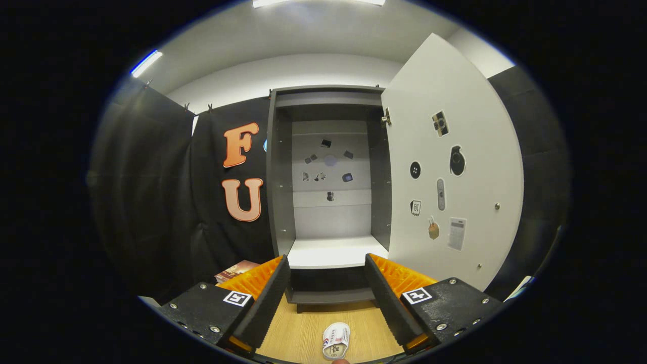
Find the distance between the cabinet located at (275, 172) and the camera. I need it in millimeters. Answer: It's about 432 mm away.
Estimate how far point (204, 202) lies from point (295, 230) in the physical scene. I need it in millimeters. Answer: About 594 mm, straight-line.
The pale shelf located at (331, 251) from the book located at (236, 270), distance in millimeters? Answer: Around 521 mm, point to point.
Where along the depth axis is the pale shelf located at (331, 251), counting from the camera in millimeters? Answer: I'd say 509 mm.
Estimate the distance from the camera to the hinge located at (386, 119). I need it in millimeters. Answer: Around 401 mm.
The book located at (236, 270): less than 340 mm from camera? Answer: no
